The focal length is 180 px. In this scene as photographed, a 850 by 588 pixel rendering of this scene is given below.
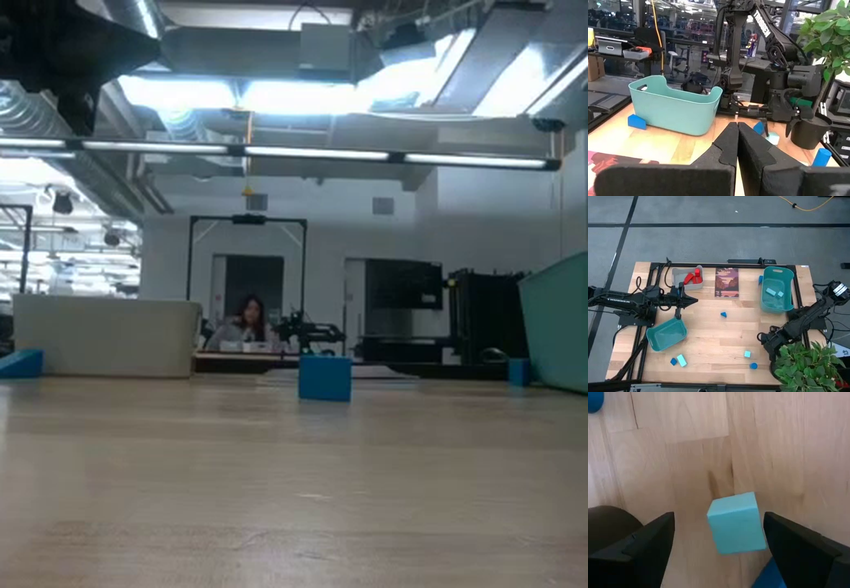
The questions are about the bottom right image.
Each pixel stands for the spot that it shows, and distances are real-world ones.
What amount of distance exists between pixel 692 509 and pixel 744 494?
0.136 ft

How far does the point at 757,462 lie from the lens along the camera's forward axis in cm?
12.3

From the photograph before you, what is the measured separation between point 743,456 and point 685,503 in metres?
0.055

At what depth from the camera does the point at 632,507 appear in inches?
5.51

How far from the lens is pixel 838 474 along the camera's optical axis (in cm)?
12.1

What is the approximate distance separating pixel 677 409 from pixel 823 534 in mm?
135

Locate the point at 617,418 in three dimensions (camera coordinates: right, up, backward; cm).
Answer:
(-7.5, 5.3, -12.3)

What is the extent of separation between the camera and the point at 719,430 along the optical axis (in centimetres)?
11.9

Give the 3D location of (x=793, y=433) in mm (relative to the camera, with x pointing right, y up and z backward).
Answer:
(47, 36, -116)

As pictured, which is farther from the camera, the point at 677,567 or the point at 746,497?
the point at 677,567

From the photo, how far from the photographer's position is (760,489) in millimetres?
127

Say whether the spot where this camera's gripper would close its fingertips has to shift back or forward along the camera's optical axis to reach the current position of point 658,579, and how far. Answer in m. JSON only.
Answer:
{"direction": "back", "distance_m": 0.031}

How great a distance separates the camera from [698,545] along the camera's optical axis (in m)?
0.144

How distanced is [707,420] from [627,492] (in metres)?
0.085

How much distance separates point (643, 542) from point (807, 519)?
4.40 inches

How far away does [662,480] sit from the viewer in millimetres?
132

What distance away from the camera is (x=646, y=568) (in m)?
0.065

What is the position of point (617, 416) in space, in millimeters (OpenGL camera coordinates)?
(-74, 54, -122)

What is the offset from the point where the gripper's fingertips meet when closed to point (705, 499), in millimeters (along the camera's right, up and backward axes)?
(-11, 10, -23)

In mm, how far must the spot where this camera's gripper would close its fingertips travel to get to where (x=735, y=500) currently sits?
16

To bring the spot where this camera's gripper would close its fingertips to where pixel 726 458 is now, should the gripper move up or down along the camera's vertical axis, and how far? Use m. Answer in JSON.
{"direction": "up", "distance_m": 0.039}

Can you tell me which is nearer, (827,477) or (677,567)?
(827,477)

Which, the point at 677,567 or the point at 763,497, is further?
the point at 677,567

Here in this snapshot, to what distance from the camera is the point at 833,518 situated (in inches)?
5.06

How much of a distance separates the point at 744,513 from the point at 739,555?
0.057 meters
